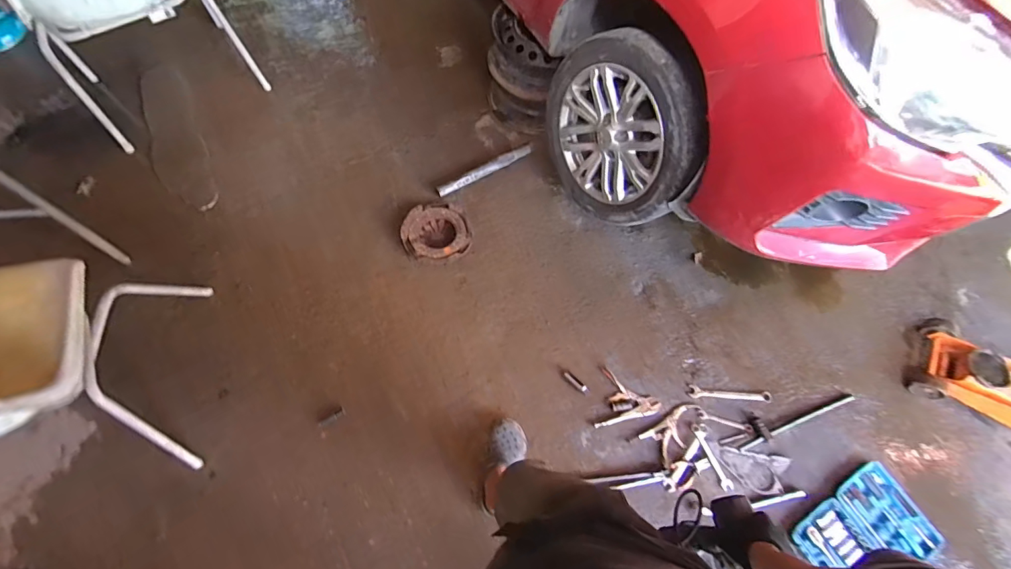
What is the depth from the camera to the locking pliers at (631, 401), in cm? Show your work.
Edge pixels: (600, 367), (659, 411)
Physical size parallel to the image plane: about 23.3 cm
Apparent size = sqrt((659 - 600)^2 + (411 - 367)^2) = 74 px
Focal length: about 450 px
Distance = focal length * physical size / apparent size = 450 * 23.3 / 74 = 141.7 cm
